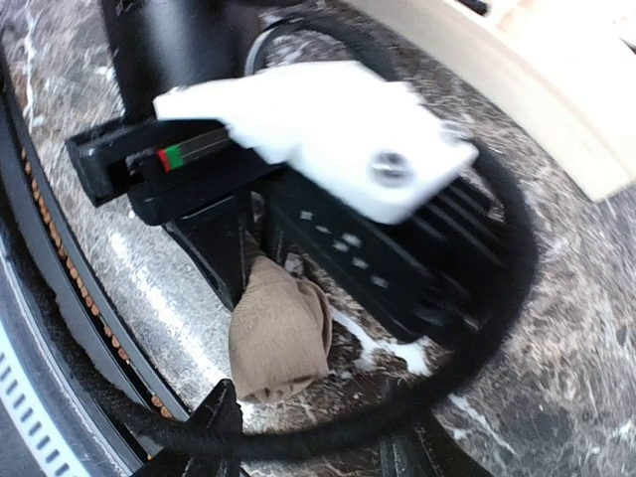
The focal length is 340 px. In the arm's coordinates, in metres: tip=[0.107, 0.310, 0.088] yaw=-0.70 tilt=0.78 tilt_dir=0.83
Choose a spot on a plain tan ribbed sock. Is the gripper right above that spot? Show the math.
Plain tan ribbed sock: at (281, 318)
Going straight down, the gripper lands at: (306, 393)
Offset right in the image ~ -0.010 m
Offset up in the image ~ 0.032 m
Image right, in the arm's axes = (cos(yaw), sin(yaw)) = (cos(-0.70), sin(-0.70)) = (0.765, -0.644)
Image up, in the arm's axes = (-sin(yaw), cos(yaw)) = (0.644, 0.765)
Move = offset right * image right + offset up * image up = -0.010 * (0.765, -0.644) + 0.032 * (0.644, 0.765) = (0.013, 0.031) m
Goal = tip + move = (0.107, 0.310) + (0.013, 0.031) = (0.120, 0.341) m
Distance to move = sqrt(0.013**2 + 0.031**2) = 0.034 m
Lined up (within 0.02 m)? 0.034 >= 0.02, so no
